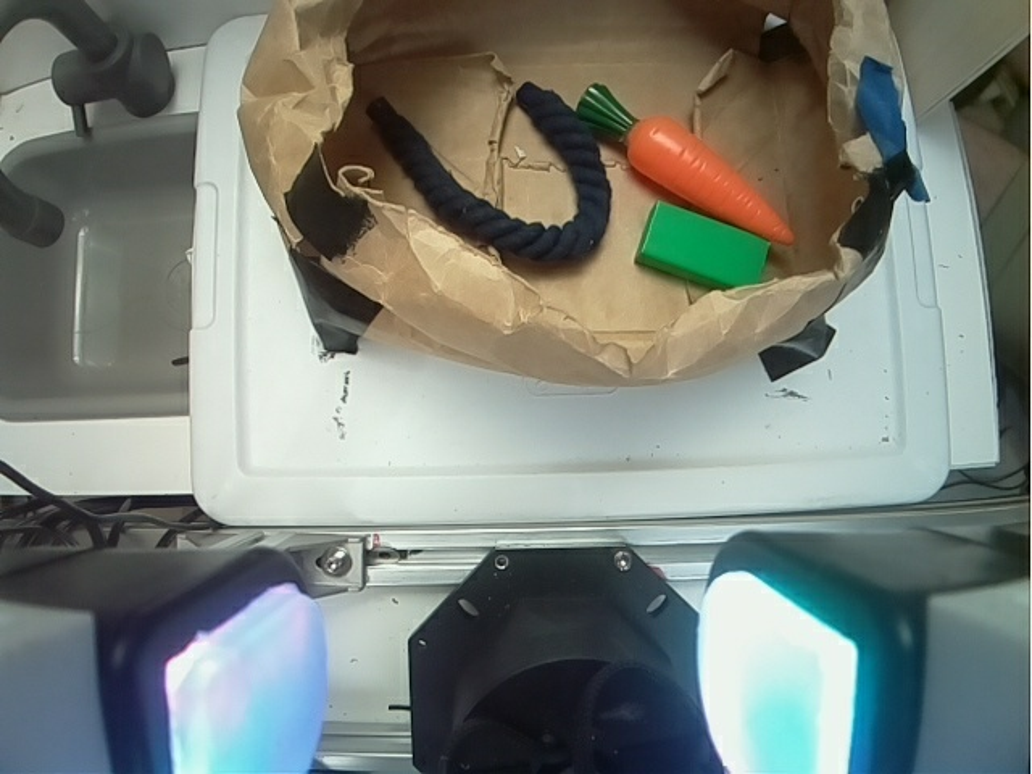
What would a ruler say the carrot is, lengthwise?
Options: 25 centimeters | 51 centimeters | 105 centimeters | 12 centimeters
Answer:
12 centimeters
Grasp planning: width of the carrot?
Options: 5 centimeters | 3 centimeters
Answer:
3 centimeters
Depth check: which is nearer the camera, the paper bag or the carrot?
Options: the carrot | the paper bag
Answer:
the paper bag
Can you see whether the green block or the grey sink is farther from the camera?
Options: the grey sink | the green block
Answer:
the grey sink
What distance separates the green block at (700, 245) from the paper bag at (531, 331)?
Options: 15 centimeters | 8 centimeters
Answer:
15 centimeters
